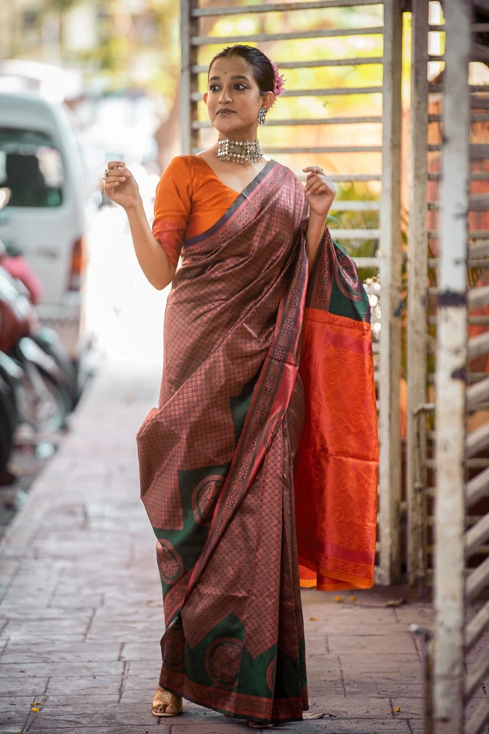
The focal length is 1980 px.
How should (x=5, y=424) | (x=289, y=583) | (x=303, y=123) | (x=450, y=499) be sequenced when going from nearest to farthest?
1. (x=450, y=499)
2. (x=289, y=583)
3. (x=303, y=123)
4. (x=5, y=424)

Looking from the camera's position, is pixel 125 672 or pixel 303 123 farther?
pixel 303 123

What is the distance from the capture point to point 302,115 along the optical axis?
21.5 m

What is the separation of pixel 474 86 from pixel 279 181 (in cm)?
98

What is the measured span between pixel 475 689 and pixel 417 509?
153 inches

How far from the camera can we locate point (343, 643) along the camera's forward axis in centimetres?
751

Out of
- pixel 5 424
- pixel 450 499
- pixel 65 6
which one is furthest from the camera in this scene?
pixel 65 6

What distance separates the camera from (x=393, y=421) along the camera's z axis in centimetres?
843

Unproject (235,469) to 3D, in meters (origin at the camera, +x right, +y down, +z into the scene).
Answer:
(-0.03, 0.31, 5.99)

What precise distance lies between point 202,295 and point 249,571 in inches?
32.9

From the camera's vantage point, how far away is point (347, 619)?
316 inches

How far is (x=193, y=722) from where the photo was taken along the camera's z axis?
6.21 metres

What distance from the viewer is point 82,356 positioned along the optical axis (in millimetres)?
18236

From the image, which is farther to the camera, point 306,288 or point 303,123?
point 303,123

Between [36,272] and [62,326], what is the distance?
53 centimetres

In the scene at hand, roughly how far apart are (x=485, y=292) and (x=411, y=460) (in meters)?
3.87

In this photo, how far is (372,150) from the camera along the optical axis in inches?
323

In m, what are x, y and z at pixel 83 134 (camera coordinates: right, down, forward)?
(-1.69, -2.44, 20.78)

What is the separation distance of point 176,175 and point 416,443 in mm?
2622

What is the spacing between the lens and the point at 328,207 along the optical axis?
6.02 metres

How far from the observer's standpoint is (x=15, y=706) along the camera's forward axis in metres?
6.48

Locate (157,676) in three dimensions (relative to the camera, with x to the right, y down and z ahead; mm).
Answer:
(-307, 1087, 6963)
